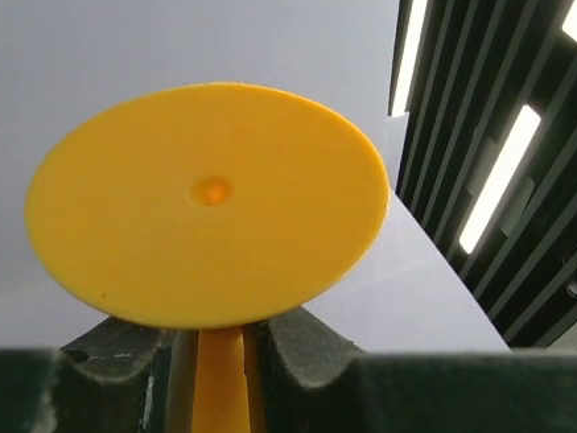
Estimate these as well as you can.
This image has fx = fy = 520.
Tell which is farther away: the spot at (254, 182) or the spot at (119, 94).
The spot at (119, 94)
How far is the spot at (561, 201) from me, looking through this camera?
106.3 inches
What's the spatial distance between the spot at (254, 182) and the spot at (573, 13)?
104.4 inches
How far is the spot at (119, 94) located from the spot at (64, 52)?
4.3 inches
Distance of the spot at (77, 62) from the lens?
26.7 inches
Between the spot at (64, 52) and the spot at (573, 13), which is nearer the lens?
The spot at (64, 52)
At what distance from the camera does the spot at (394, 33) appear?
35.1 inches
